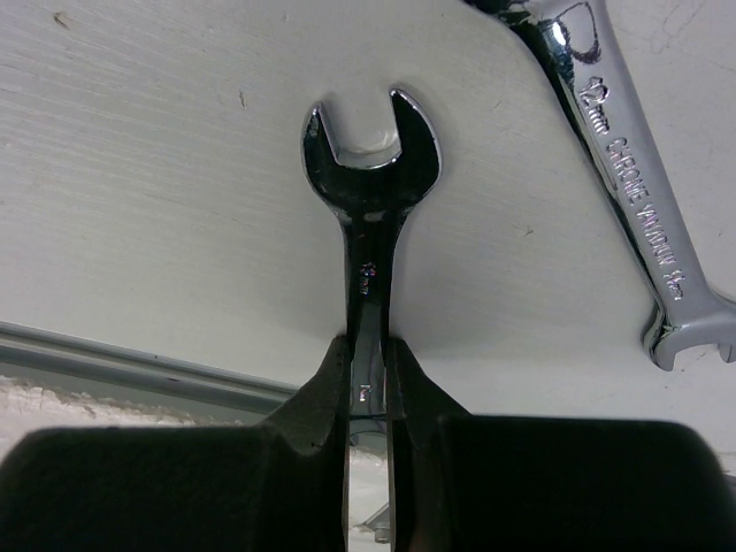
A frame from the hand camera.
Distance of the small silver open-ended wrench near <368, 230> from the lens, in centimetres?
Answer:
That's 10.7cm.
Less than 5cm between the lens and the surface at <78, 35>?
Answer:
No
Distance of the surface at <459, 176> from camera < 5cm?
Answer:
No
